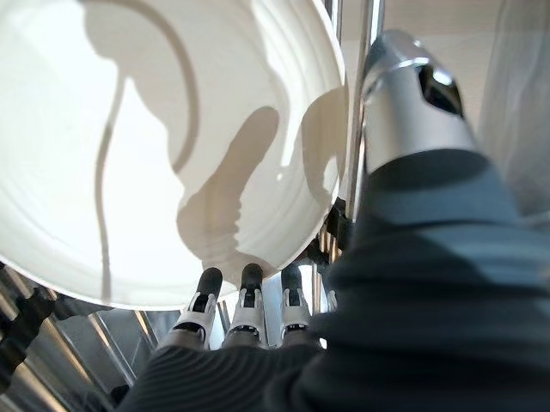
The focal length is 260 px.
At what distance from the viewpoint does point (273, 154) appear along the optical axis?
0.472 ft

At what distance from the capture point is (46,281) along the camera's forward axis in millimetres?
146

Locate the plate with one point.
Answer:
(155, 136)

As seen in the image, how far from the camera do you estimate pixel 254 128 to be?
0.459 feet
